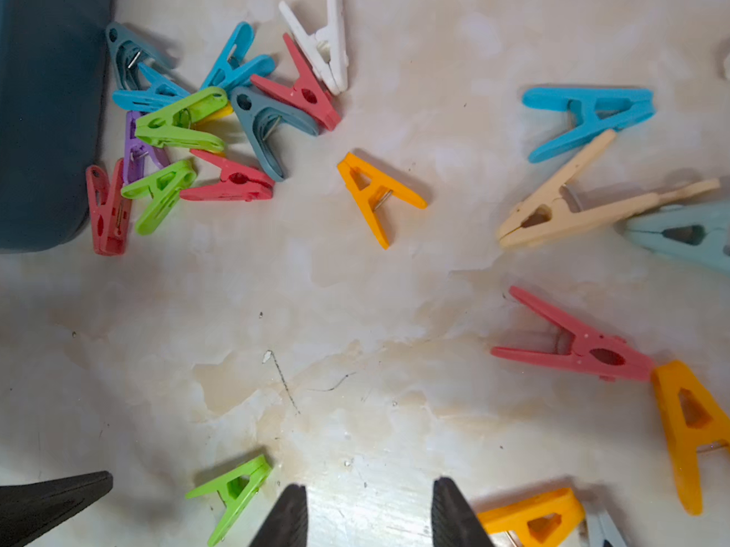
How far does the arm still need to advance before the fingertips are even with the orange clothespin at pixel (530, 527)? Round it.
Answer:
4 cm
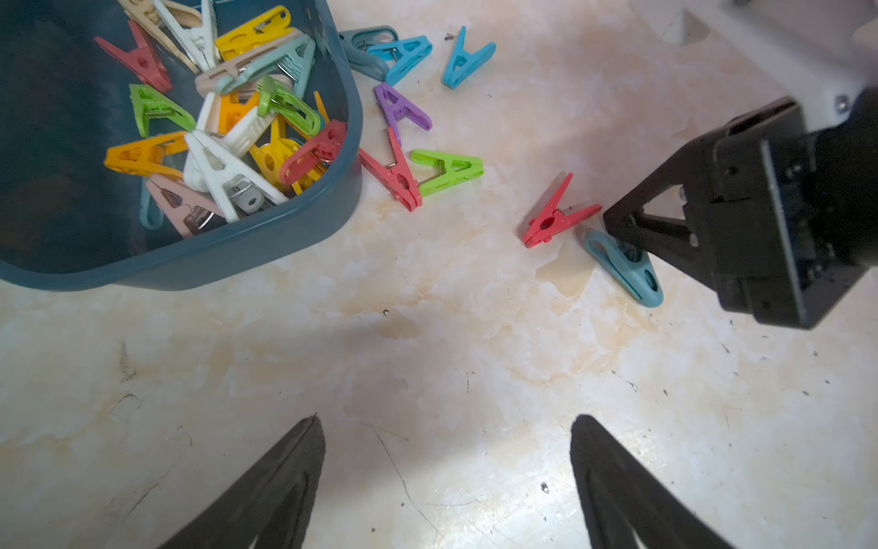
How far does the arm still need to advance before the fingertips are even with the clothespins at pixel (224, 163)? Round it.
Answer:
10 cm
